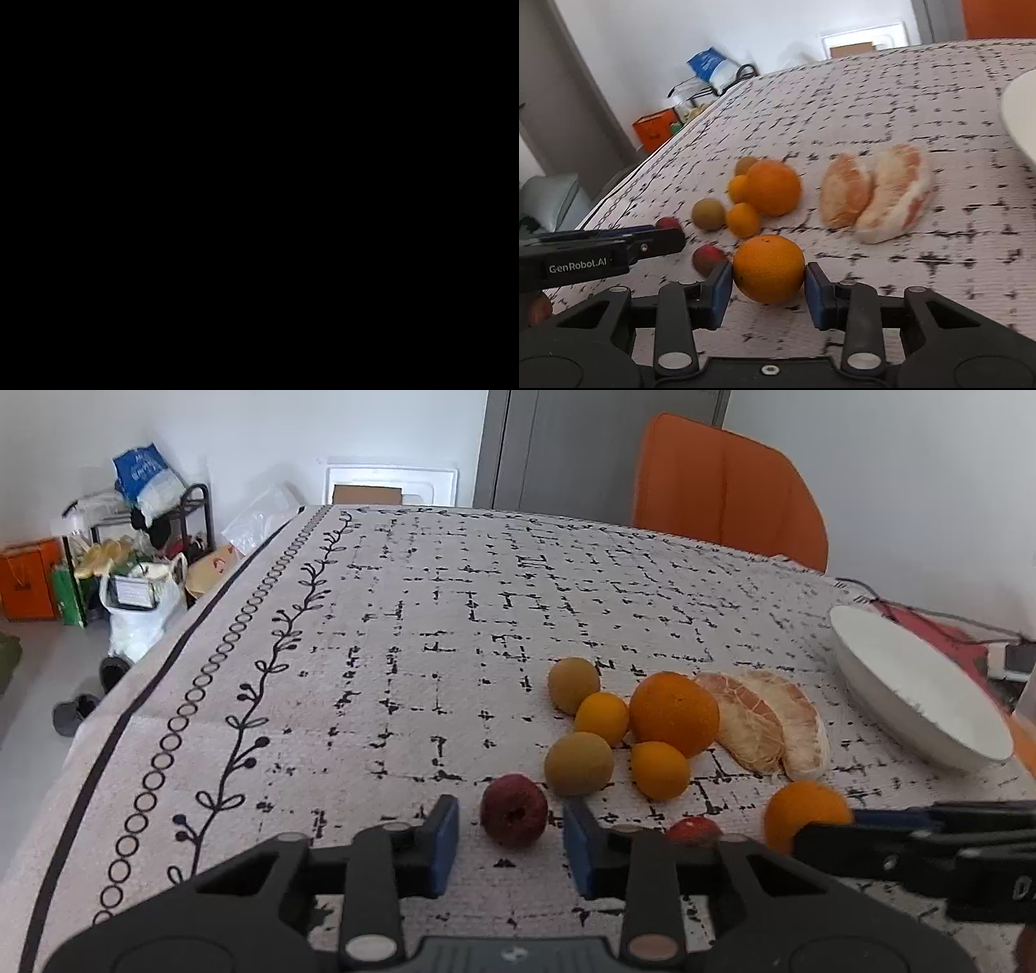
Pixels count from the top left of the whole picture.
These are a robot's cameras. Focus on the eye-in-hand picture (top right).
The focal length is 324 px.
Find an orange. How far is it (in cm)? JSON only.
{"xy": [769, 268], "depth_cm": 12.9}
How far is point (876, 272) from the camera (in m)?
0.165
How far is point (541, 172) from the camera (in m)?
1.984
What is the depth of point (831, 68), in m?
0.469
